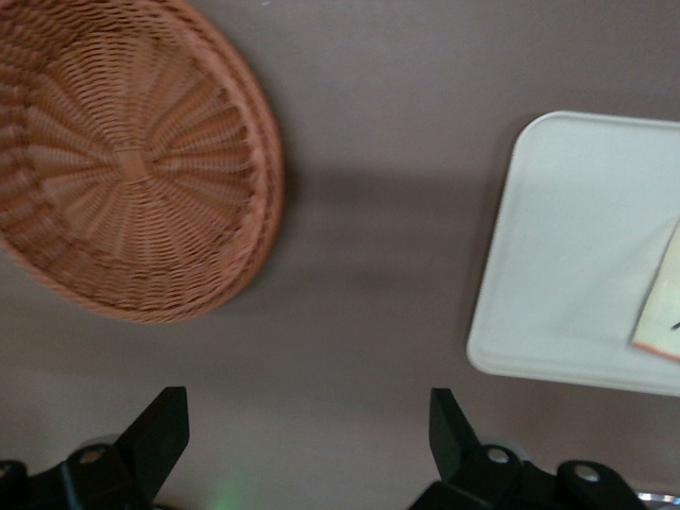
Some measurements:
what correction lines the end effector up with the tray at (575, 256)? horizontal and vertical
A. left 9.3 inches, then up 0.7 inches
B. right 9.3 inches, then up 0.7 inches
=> B
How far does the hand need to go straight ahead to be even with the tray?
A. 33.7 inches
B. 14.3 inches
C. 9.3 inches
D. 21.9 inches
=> C
